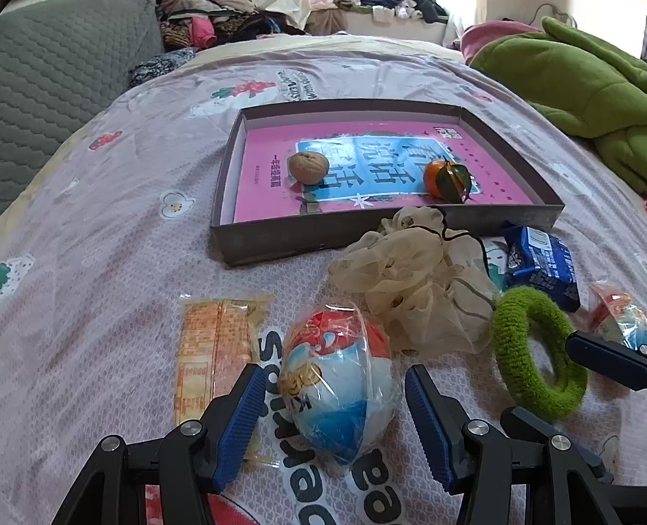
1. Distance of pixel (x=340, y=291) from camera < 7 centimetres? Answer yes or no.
no
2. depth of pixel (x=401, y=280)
~12.9 centimetres
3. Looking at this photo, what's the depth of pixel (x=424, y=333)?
~12.5 centimetres
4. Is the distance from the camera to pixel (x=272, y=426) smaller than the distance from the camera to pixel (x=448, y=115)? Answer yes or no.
yes
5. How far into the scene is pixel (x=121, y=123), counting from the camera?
~41.6 centimetres
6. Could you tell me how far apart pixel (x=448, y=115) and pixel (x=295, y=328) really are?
~37.5 centimetres
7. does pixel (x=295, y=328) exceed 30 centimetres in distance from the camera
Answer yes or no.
no
